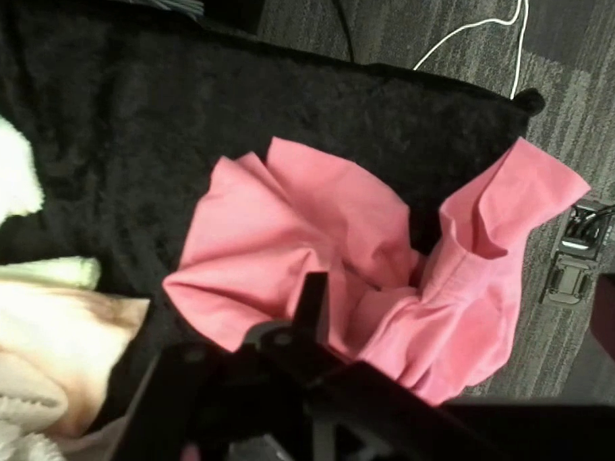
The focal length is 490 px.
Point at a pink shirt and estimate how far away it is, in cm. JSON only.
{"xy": [300, 216], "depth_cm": 26.0}
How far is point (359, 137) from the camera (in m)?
0.279
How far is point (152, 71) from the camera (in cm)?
24.5
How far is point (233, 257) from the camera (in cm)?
23.5
